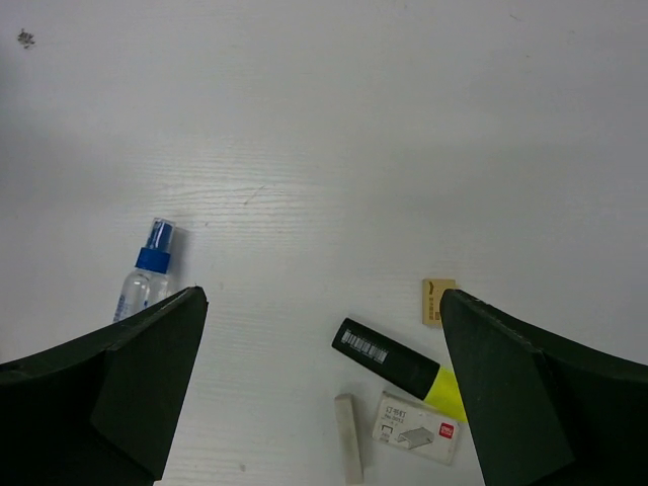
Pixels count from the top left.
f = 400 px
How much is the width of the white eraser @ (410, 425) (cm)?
Close to 3.0 cm.
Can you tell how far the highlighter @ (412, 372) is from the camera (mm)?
I'd estimate 267 mm.
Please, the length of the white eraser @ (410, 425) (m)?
around 0.053 m
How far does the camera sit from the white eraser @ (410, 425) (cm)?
26.1 cm or so.
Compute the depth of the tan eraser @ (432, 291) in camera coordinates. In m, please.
The tan eraser @ (432, 291) sits about 0.279 m away.
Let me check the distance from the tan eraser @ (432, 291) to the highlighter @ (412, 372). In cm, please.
Somewhere around 5.7 cm.
